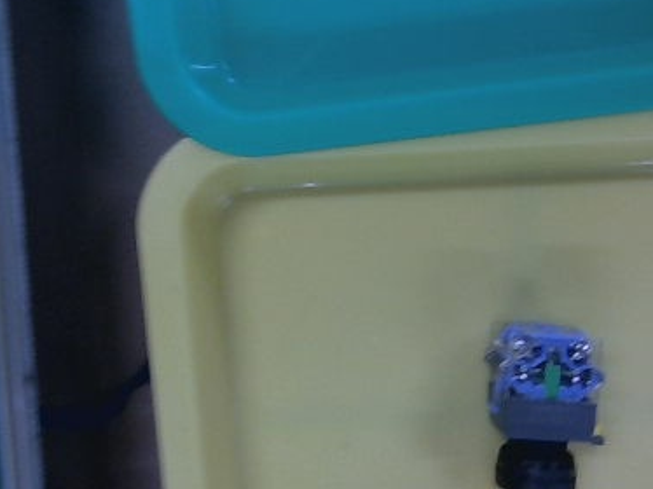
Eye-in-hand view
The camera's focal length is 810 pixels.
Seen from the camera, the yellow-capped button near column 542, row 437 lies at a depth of 27.4 cm.
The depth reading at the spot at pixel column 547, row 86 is 25.5 cm.
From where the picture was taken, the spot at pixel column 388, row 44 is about 29.0 cm away.
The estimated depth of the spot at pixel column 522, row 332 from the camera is 28.7 cm.
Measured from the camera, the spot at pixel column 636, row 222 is 29.1 cm away.
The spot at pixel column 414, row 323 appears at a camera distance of 29.8 cm.
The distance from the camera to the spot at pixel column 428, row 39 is 29.0 cm.
